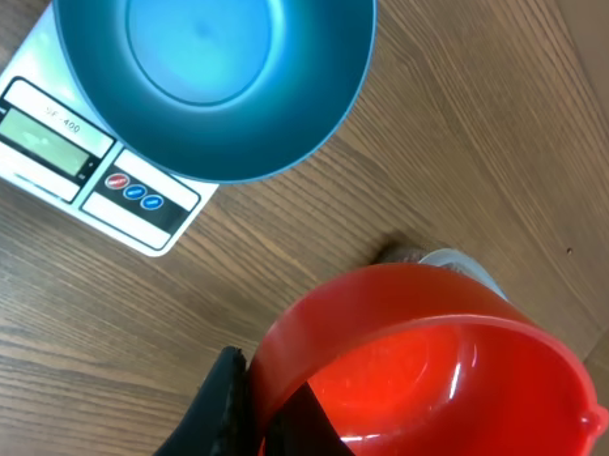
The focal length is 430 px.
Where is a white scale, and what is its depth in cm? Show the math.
Location: (37, 140)
Endpoints: (0, 76), (197, 212)
Size in pixels = sqrt((197 - 0)^2 + (212 - 76)^2) = 239 px
Physical size ≈ 15.0 cm
Distance from the camera = focal length * physical size / size in pixels = 430 * 15.0 / 239 = 27.0 cm
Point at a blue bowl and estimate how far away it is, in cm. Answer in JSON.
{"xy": [220, 68], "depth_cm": 28.1}
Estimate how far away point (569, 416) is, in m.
0.083
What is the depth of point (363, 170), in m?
0.401
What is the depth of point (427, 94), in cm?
40.3
